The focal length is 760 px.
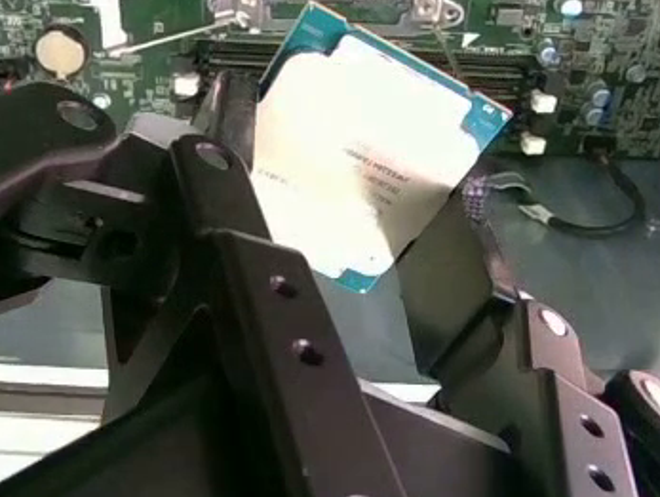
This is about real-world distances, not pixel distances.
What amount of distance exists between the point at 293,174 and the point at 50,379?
0.368ft

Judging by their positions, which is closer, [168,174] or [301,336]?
[301,336]

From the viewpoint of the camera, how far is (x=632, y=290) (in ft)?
0.906

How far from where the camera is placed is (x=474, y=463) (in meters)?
0.088

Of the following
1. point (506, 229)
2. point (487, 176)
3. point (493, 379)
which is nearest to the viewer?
point (493, 379)

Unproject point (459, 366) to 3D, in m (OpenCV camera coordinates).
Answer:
(0.021, 0.019, 0.124)

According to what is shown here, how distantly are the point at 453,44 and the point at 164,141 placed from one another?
221 millimetres

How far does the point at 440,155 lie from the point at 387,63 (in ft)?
0.065

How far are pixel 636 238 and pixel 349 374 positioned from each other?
252 mm

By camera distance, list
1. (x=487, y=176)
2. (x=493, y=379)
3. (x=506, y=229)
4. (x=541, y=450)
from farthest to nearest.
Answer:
(x=487, y=176) > (x=506, y=229) > (x=493, y=379) > (x=541, y=450)

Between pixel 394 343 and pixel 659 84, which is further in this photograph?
pixel 659 84

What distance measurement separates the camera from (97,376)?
213 millimetres

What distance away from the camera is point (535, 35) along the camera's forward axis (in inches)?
12.16

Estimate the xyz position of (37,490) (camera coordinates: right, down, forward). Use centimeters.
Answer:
(-2.4, 2.0, 6.1)

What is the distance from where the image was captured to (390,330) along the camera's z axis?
24.8cm

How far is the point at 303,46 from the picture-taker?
0.464 feet

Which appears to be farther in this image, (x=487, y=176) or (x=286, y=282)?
(x=487, y=176)

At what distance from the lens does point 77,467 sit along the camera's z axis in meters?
0.064

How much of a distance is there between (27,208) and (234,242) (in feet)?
0.095

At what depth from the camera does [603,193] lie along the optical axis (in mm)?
325

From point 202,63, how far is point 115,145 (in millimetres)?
210

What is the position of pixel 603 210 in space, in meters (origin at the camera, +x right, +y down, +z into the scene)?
(0.112, -0.016, 0.316)

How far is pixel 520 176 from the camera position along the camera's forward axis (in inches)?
13.01
